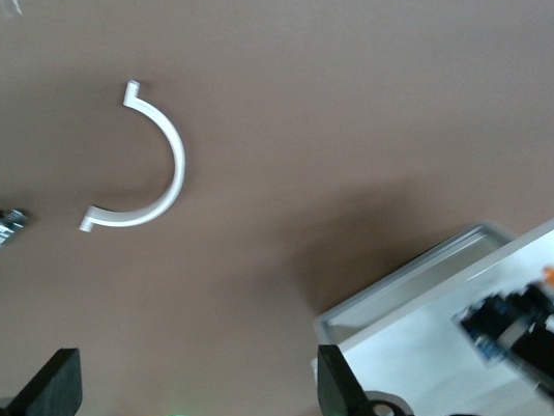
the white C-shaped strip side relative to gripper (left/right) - Left.
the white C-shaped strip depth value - 50.3 centimeters.
